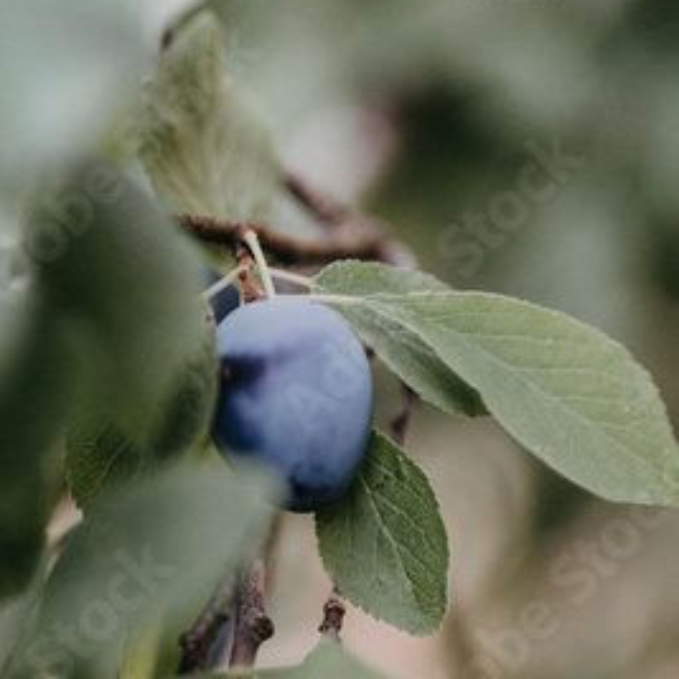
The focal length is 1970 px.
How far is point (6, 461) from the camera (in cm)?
28.7
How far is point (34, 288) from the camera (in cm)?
28.2
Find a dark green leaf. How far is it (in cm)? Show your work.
Location: (123, 301)
Edges: (90, 171), (151, 441)
Size in pixels = √((151 - 90)² + (441 - 171)²) = 277 px
Real size ≈ 4.1 cm
Depth = focal length × real size / size in pixels = 1970 × 4.1 / 277 = 29.2 cm
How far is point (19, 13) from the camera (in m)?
0.279
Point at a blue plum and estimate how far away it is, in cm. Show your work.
Location: (293, 397)
Edges: (270, 298), (321, 507)
Size in pixels = √((321 - 270)² + (507 - 298)²) = 215 px
Real size ≈ 3.9 cm
Depth = focal length × real size / size in pixels = 1970 × 3.9 / 215 = 35.7 cm
